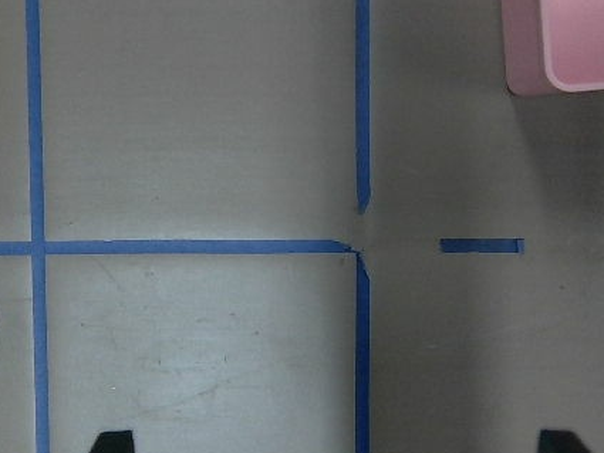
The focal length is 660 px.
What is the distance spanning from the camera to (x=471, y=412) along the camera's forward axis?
0.491 meters

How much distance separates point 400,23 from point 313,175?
0.125 metres

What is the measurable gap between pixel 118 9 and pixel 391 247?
0.864 feet

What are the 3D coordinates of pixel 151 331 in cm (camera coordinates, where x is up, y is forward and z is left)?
(-7.8, 49.0, 11.2)

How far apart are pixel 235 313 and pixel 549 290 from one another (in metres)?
0.229

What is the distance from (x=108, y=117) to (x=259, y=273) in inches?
6.26

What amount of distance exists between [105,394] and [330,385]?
0.167 metres

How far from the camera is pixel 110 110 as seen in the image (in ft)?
1.565

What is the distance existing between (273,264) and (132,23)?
203 mm

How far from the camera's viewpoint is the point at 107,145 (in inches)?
18.86

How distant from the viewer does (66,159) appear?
48.0 centimetres

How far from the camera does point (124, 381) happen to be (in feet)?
1.617

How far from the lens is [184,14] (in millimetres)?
471

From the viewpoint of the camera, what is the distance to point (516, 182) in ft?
1.565

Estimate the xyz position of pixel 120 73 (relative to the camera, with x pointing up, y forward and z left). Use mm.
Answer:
(112, 475, 133)

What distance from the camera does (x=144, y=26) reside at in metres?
0.472

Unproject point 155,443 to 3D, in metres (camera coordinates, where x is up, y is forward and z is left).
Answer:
(-0.162, 0.496, 0.109)

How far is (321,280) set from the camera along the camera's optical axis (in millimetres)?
485
